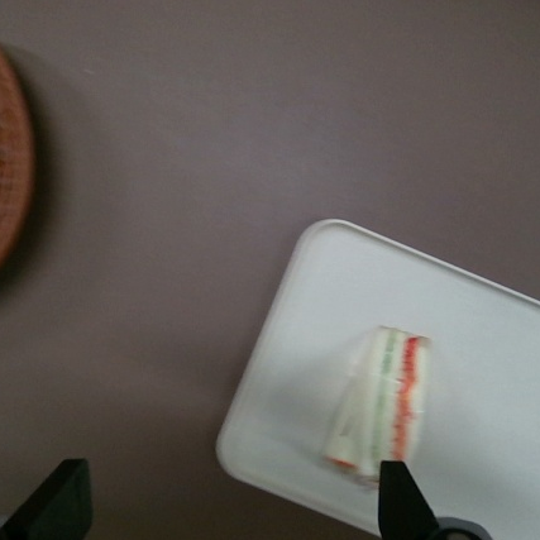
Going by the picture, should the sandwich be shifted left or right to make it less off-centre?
left
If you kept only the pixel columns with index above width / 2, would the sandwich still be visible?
yes
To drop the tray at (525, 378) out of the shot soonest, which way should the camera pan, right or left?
left
